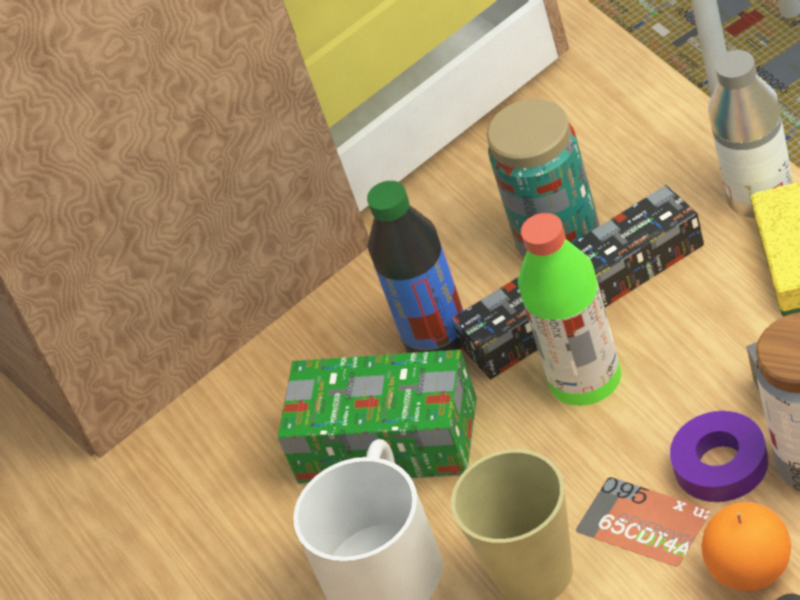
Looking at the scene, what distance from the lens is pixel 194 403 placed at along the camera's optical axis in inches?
78.77

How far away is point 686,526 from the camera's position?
5.913 feet

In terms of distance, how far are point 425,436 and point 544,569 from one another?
0.513 ft

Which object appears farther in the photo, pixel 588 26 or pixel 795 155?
pixel 795 155

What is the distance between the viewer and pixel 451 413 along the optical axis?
185.0cm

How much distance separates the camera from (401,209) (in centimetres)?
186.3

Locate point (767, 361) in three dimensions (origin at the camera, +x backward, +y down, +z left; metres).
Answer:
(-1.715, 0.042, -0.254)

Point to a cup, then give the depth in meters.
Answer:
(512, 510), 1.801 meters

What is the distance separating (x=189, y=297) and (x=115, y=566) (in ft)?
0.722

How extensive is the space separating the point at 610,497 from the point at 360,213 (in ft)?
1.160

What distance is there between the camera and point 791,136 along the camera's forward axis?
316.6cm

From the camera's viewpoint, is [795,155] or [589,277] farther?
[795,155]

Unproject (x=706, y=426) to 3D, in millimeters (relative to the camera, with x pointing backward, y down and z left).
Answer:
(-1835, 93, -226)

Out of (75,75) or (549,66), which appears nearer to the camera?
(75,75)

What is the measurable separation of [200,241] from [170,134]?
0.360 feet

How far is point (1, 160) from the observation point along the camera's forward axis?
1774 mm

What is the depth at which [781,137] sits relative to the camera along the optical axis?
1.942 metres

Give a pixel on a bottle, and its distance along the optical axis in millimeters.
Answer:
[567, 315], 1825 millimeters

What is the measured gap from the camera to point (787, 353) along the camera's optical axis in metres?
1.716
